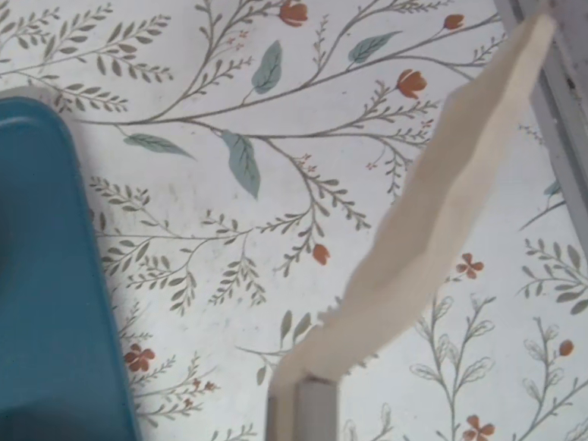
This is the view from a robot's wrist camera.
Checking: how far is point (13, 0) from my camera right now, in mm? Return JSON.

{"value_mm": 289}

is point (33, 115) nearer to camera compared to point (391, 65)
Return JSON.

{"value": true}

point (485, 4) or point (262, 336) nearer to camera
Return JSON.

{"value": "point (262, 336)"}

Which one's further back, point (225, 294) or point (537, 121)? Return JSON.

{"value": "point (537, 121)"}

I need the actual distance from point (262, 336) to point (33, 115), not the on-screen one. (Unit: mm) Return JSON.

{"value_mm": 169}

